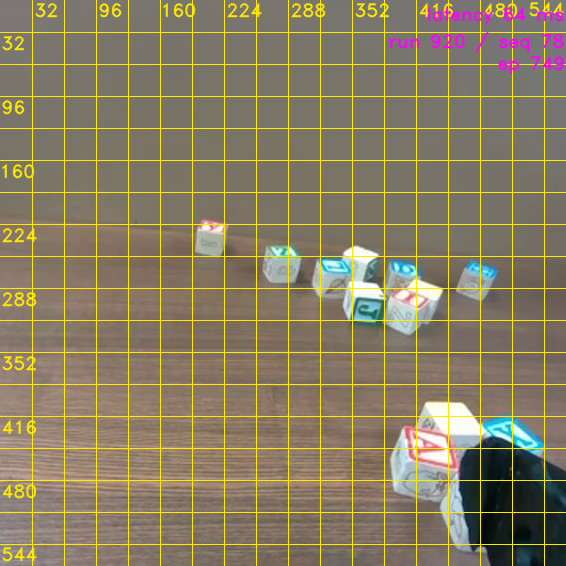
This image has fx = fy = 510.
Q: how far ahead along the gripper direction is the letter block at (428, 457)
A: About 154 mm.
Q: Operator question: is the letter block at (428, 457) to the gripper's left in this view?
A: No.
